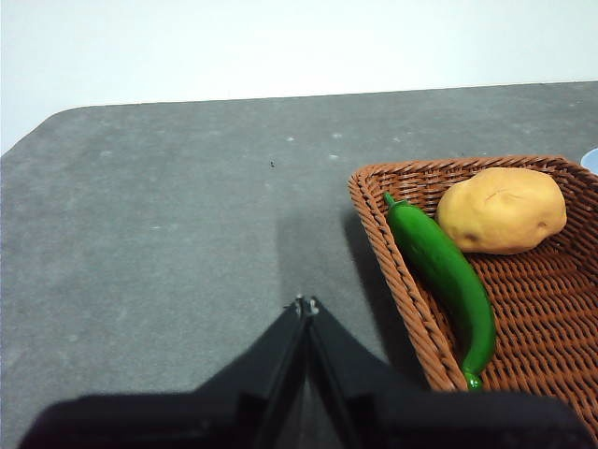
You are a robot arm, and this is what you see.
the wicker basket at column 401, row 281 depth (from camera): 233 mm
the potato at column 503, row 210 depth (from camera): 296 mm
the green pepper at column 446, row 277 depth (from camera): 280 mm
the point at column 447, row 241 depth (from camera): 296 mm
